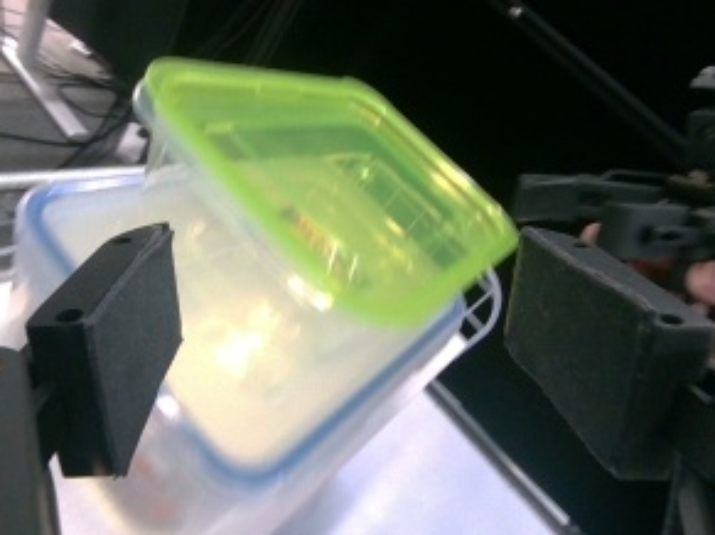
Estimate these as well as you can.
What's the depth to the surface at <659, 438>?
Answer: 84 millimetres
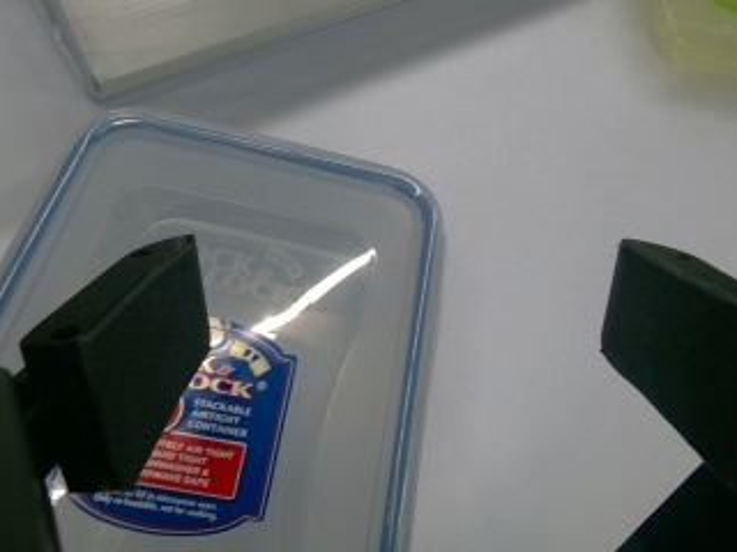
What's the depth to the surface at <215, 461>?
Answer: 187 millimetres
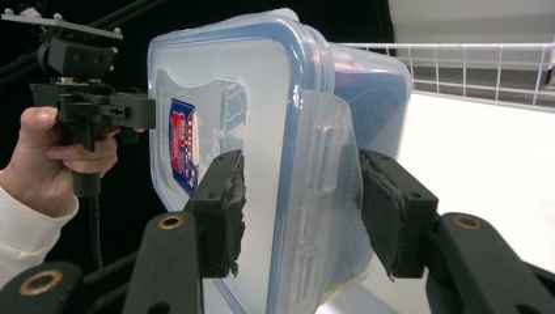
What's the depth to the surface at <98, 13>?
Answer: 990 millimetres
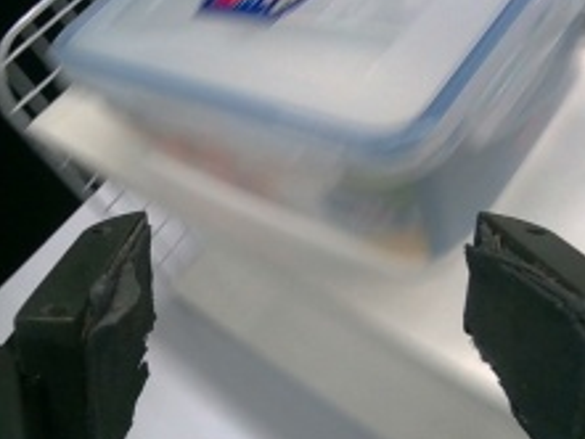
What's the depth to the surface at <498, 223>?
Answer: 97 millimetres
